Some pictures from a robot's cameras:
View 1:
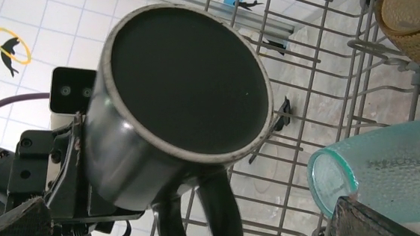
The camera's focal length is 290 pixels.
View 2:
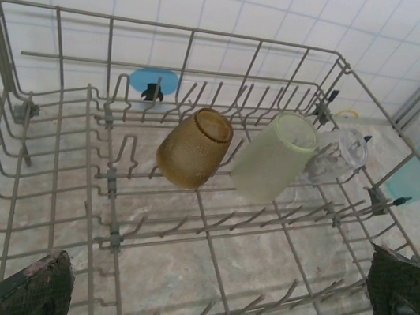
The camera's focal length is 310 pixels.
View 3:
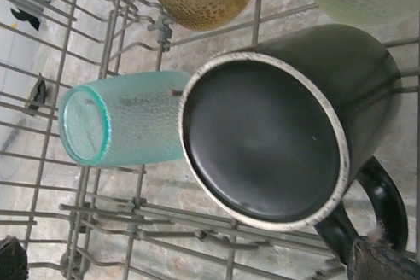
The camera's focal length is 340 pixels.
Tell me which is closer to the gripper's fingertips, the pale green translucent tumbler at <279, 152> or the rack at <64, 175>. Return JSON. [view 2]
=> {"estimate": "pale green translucent tumbler"}
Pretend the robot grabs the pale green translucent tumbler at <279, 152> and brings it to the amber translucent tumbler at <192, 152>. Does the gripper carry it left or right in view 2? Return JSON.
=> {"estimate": "left"}
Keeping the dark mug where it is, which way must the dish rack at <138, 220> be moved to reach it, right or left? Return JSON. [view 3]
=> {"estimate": "right"}
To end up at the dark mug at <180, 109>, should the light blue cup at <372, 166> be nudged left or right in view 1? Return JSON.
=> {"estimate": "left"}
